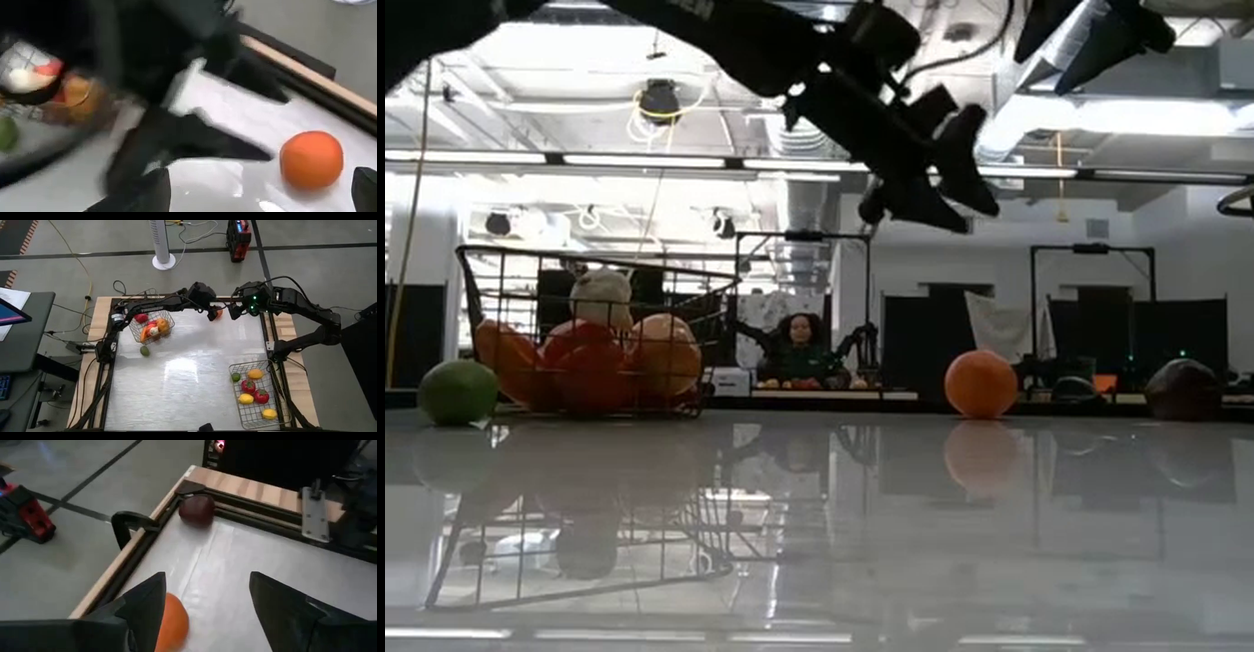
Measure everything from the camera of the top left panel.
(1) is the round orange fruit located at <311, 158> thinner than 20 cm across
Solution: yes
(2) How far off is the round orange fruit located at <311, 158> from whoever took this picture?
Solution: 38.5 cm
